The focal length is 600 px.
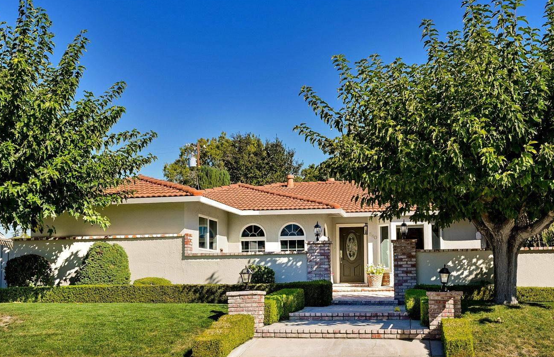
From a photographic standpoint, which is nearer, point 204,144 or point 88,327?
point 88,327

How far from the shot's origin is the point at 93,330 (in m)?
12.0

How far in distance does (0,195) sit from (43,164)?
48.1 inches

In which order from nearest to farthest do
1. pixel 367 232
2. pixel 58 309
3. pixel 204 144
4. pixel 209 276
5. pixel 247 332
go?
pixel 247 332, pixel 58 309, pixel 209 276, pixel 367 232, pixel 204 144

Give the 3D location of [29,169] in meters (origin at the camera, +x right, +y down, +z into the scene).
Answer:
(-5.68, -0.19, 14.58)

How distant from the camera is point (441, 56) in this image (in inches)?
440

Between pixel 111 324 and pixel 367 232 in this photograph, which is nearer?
pixel 111 324

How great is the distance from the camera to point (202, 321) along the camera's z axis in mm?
12379

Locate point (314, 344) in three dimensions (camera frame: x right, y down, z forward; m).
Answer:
(0.71, 3.13, 11.25)

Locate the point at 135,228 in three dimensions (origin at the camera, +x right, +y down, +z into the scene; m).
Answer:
(-4.42, 1.57, 19.40)

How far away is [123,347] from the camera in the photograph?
36.0ft

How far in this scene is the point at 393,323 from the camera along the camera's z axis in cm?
1223

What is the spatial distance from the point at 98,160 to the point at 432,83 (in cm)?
871

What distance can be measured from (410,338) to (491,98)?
4753 mm

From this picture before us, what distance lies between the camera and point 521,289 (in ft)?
47.8

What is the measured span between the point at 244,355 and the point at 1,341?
470cm

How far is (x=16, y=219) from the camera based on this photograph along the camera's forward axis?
14964mm

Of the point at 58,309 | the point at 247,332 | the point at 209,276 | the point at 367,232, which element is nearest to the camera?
the point at 247,332

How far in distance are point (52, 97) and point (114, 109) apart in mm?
1939

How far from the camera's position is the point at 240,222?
71.2 ft

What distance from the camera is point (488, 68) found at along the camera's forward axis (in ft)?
33.4

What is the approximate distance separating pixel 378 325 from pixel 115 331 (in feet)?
17.0

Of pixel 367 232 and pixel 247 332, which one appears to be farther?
pixel 367 232
